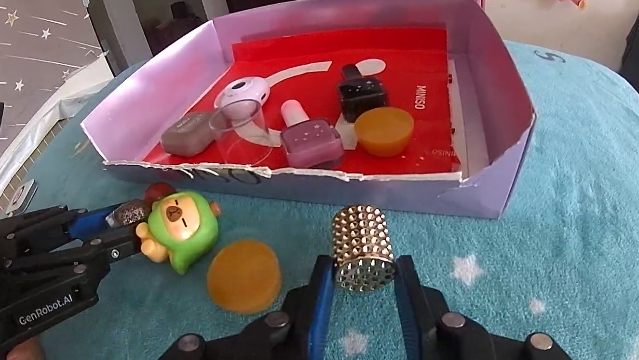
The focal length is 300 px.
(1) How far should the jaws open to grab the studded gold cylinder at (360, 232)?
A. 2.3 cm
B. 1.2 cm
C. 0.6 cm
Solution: A
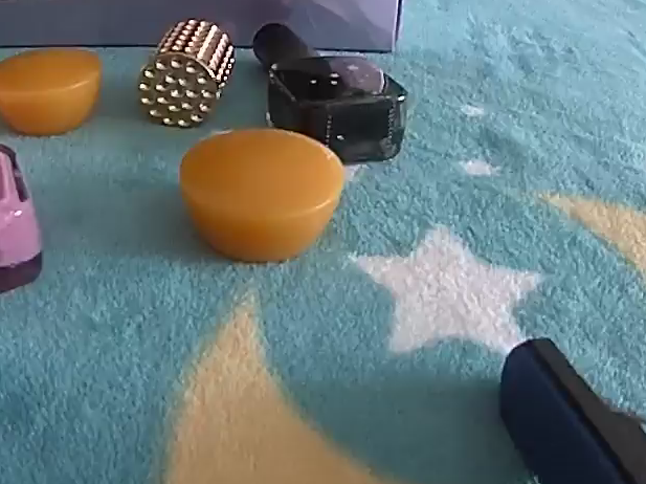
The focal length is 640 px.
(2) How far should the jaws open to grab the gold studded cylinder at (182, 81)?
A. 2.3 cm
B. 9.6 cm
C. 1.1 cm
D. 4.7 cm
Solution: A
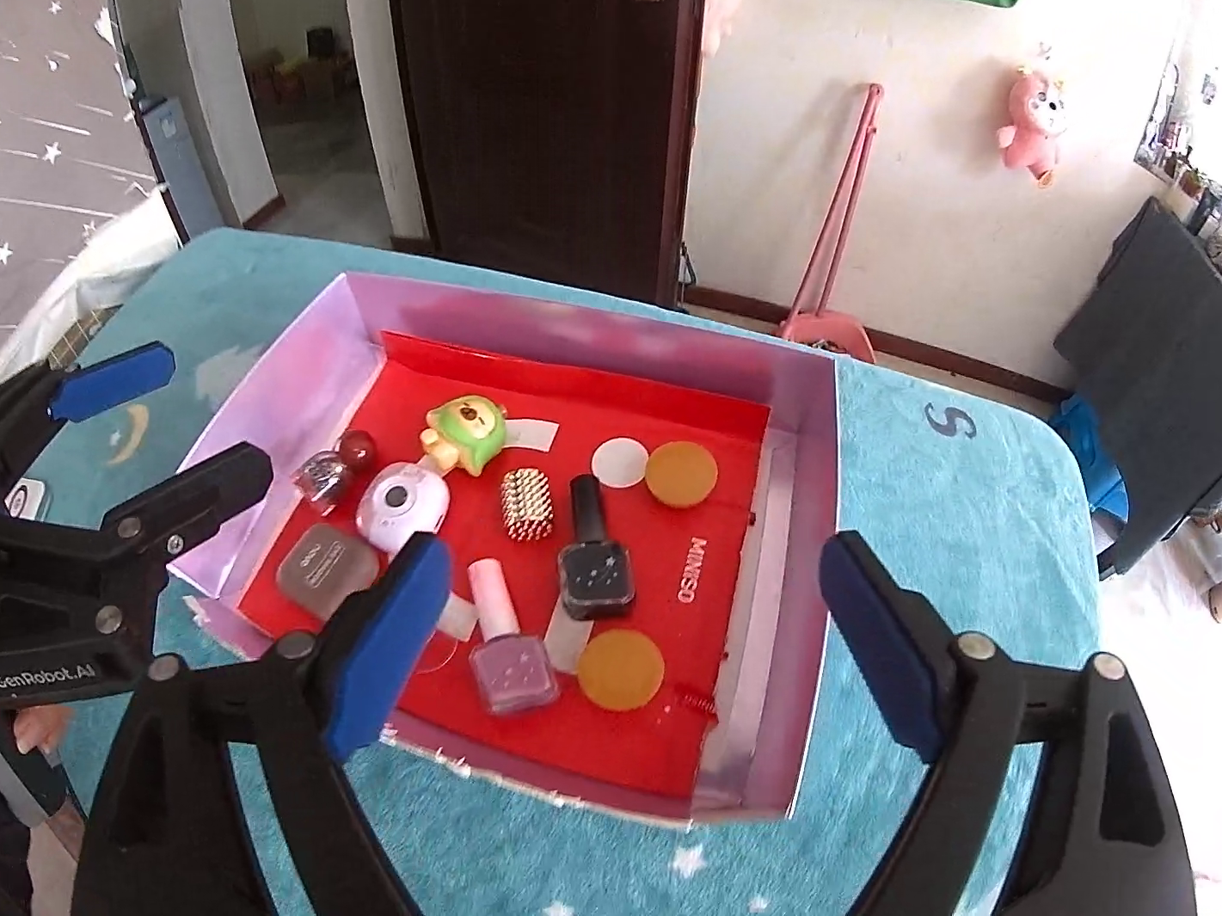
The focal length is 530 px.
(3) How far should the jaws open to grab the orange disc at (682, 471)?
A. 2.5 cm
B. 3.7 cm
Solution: B
